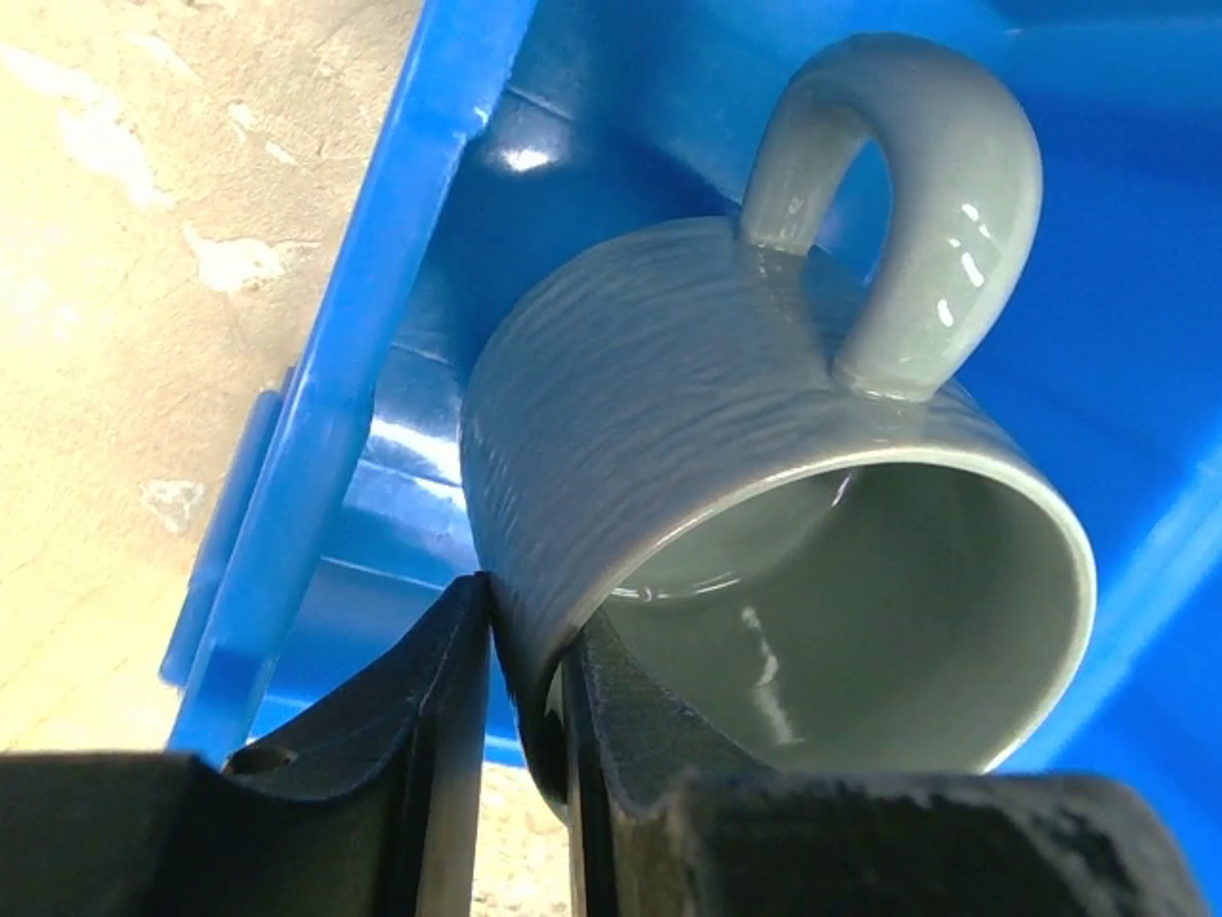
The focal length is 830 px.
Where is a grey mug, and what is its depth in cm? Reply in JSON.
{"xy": [747, 486], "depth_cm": 10.2}
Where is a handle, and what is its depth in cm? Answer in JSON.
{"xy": [888, 86], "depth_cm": 10.7}
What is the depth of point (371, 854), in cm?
5.4
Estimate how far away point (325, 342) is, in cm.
9.8
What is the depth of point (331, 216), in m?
0.20
